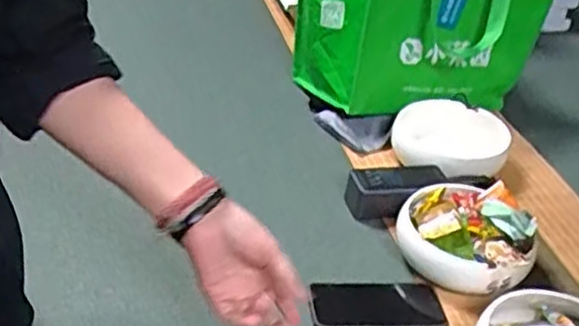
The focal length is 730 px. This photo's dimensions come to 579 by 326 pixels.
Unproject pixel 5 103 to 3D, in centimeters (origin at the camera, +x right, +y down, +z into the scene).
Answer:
(-24.0, -5.1, 59.8)

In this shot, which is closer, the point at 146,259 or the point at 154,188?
the point at 154,188

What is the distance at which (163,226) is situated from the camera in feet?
2.03

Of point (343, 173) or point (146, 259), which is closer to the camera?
point (146, 259)

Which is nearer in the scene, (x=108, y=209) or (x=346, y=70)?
(x=108, y=209)

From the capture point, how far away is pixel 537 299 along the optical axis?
0.81 meters

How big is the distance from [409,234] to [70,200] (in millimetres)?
421

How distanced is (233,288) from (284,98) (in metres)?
0.67

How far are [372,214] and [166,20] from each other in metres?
0.56

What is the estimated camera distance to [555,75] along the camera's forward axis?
1439 millimetres

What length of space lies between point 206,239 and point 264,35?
86.8 cm

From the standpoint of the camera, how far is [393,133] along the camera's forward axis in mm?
1093

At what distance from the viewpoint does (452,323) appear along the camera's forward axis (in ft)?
2.72

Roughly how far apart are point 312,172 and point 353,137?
0.09 meters

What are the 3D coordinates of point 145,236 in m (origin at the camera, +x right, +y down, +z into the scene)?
(-0.176, 0.089, 0.874)

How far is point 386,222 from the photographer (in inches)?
37.85

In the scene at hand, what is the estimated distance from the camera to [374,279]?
2.851 ft

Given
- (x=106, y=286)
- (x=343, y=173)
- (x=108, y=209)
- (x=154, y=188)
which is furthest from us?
(x=343, y=173)

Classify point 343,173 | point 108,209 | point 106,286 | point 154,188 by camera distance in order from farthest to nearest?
point 343,173 > point 108,209 > point 106,286 > point 154,188

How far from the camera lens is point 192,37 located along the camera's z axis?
4.272 ft

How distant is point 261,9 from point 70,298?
33.48 inches

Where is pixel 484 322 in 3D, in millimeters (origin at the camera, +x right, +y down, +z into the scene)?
(201, 167, 771)

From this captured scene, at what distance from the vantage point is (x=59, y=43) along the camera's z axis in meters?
0.61
